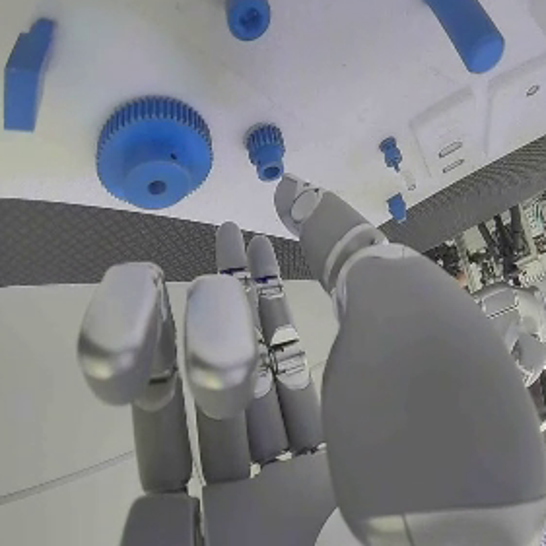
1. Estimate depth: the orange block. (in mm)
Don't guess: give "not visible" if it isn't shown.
not visible
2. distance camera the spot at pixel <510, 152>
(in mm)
228 millimetres
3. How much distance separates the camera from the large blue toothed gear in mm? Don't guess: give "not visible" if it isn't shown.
121 millimetres
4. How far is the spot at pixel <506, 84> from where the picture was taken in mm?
129 millimetres
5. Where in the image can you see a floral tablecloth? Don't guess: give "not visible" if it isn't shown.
not visible
